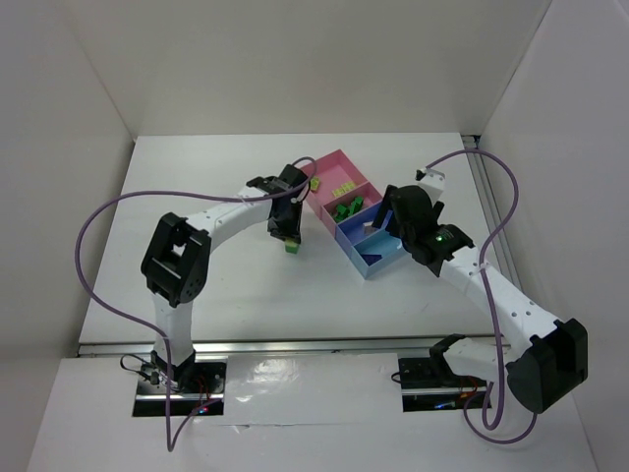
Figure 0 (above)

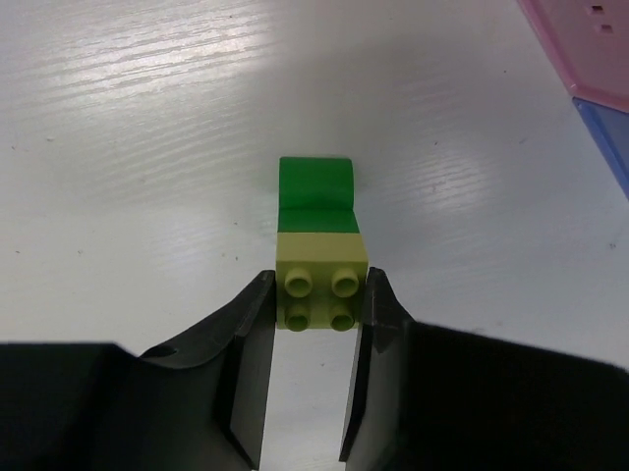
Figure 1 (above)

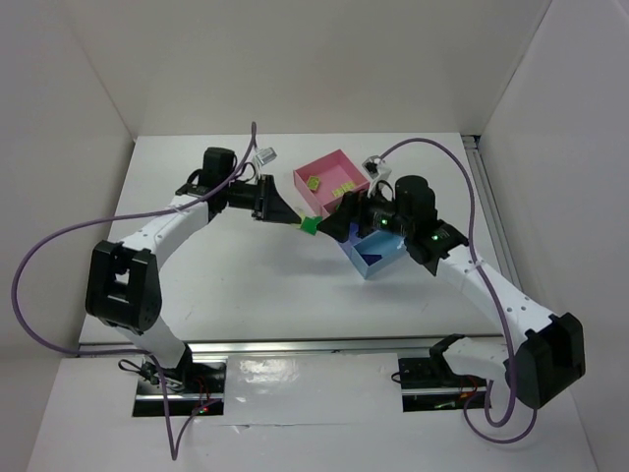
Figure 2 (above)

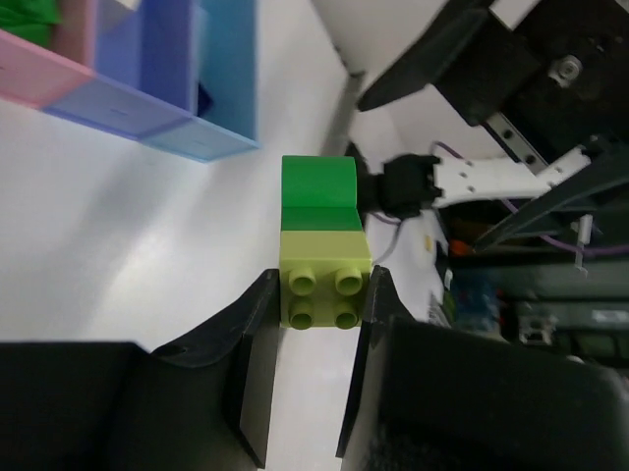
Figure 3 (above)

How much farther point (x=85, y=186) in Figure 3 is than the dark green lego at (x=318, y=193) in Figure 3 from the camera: 0.124 m.
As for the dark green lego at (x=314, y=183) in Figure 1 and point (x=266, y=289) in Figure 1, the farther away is the dark green lego at (x=314, y=183) in Figure 1.
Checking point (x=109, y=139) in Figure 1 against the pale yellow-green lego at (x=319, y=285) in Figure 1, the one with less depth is the pale yellow-green lego at (x=319, y=285) in Figure 1.
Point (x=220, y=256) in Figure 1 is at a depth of 0.193 m.
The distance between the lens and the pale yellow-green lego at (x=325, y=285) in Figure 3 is 0.134 m.
